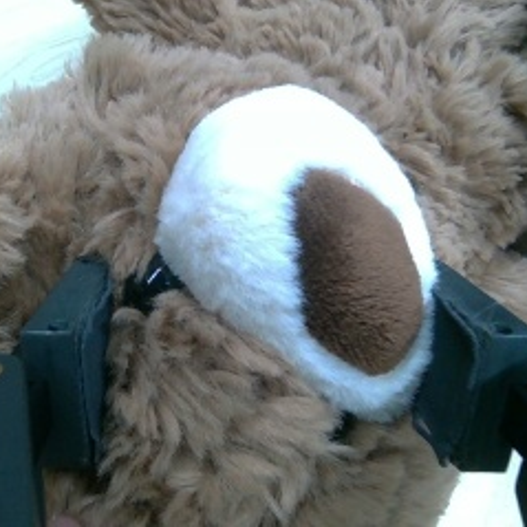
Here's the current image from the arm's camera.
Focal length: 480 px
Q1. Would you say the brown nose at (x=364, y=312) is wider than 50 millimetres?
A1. nope

